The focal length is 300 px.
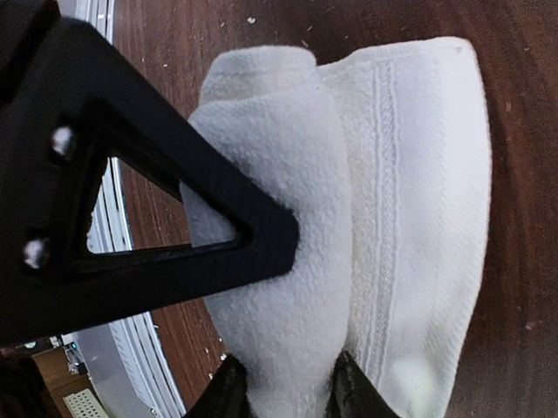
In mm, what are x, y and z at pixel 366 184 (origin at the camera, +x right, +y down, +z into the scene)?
(26, -7, 90)

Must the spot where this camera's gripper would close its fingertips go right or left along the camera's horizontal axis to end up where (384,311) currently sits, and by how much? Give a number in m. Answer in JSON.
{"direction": "right", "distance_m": 0.032}

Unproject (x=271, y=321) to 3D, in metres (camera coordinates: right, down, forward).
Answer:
(-0.003, 0.032, 0.079)

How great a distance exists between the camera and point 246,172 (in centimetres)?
7.9

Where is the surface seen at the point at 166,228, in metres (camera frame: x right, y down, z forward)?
(-0.074, 0.014, 0.179)

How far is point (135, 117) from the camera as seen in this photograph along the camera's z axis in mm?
53

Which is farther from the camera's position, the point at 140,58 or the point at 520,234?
the point at 140,58

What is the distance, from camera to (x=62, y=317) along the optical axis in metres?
0.04

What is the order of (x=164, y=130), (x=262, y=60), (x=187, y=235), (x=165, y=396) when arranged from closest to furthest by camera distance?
(x=164, y=130)
(x=262, y=60)
(x=187, y=235)
(x=165, y=396)

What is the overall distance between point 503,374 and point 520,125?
87 mm

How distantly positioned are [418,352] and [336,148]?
0.249 ft

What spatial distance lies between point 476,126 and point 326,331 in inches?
2.98

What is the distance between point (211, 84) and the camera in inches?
3.26

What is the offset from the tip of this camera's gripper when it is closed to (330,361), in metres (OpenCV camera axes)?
(0.013, -0.008, -0.011)

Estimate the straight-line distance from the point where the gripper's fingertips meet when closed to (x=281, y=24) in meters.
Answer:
0.13

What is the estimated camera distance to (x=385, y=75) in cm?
8.4

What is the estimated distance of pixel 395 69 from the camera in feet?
0.27

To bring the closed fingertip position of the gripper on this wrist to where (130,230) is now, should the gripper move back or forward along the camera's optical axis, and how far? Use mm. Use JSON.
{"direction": "forward", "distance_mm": 122}

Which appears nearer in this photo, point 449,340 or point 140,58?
point 449,340

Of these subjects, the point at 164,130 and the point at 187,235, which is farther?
the point at 187,235

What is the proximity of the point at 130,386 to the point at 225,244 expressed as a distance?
0.38 meters

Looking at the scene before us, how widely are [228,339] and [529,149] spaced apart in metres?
0.11

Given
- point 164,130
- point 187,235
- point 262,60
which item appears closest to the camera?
point 164,130

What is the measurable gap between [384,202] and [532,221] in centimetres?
4.9

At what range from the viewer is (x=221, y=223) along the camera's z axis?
0.07m

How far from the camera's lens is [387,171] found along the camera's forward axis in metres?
0.09

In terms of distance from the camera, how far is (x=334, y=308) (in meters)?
0.08
